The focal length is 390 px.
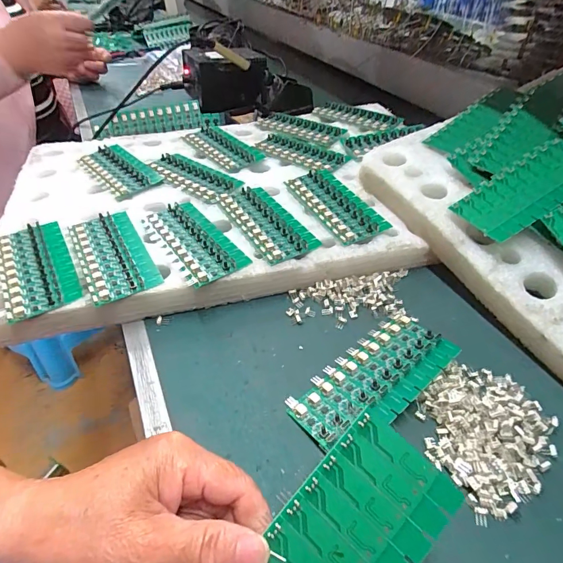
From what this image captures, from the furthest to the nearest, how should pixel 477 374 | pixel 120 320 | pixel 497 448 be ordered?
pixel 120 320 > pixel 477 374 > pixel 497 448

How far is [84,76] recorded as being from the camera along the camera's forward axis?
2.969ft

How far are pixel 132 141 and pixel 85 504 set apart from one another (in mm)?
547

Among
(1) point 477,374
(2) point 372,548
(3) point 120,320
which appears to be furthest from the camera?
(3) point 120,320

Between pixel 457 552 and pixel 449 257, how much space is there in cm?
24.5

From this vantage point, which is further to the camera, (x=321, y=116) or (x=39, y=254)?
(x=321, y=116)

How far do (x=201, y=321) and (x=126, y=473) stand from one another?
0.660 feet

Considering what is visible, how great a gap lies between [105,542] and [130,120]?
61.8cm

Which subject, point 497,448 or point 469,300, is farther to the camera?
point 469,300

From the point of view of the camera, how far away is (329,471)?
0.20m

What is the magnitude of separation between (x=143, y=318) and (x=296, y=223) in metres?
0.19

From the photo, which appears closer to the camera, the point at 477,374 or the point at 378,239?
the point at 477,374

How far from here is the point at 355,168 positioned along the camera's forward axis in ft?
1.71

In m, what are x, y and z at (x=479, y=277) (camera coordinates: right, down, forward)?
(0.180, -0.003, 0.357)

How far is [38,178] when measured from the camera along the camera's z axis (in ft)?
1.73

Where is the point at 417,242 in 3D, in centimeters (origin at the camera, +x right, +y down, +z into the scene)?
(14.1, -4.0, 40.8)

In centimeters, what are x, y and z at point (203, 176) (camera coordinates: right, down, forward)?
(-10.1, -13.6, 50.8)

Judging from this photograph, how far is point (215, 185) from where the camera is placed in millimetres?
491

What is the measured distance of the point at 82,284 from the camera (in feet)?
1.20

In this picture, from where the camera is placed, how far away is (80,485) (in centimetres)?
18.5

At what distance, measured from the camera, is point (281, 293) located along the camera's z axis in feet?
1.32

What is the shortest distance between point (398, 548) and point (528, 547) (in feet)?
0.36

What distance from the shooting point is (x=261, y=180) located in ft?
1.70
